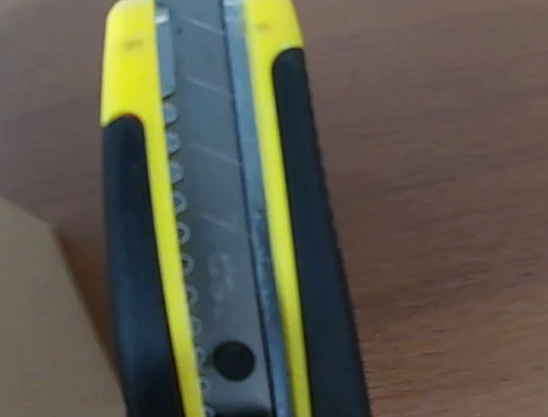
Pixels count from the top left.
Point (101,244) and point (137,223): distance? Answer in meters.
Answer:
0.20 m.
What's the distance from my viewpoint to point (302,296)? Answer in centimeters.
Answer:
6 cm.
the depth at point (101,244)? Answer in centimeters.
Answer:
25 cm.
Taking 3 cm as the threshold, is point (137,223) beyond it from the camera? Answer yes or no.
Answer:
Yes.
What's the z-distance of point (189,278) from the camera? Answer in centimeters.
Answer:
7 cm.
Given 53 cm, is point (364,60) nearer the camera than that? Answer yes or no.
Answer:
Yes.
